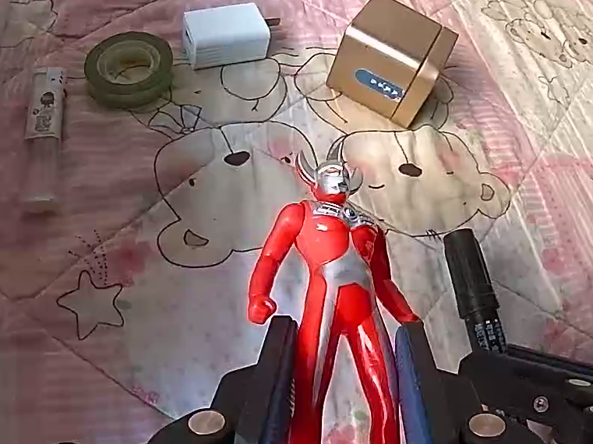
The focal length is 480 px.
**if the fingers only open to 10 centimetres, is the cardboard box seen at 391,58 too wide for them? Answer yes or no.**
No

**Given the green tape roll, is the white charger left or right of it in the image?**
Right

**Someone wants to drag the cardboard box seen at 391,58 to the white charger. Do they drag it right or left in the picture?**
Left

